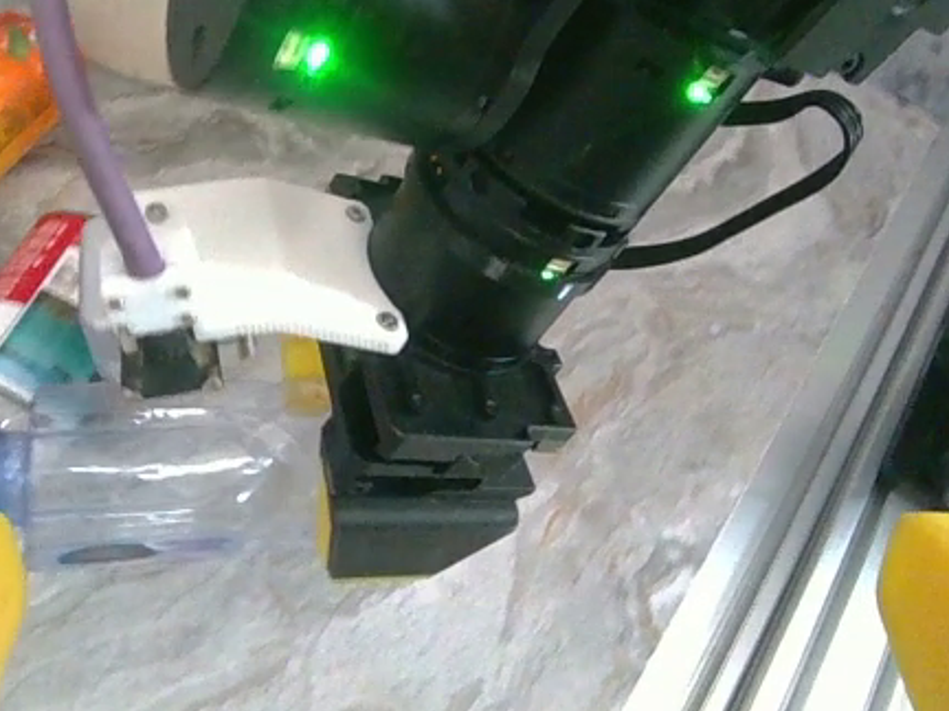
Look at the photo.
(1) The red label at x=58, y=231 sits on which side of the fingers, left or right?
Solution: Left.
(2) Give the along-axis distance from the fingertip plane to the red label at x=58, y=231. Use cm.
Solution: About 26.9 centimeters.
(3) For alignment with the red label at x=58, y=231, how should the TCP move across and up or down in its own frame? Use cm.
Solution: Left by 17.0 centimeters / down by 8.7 centimeters.
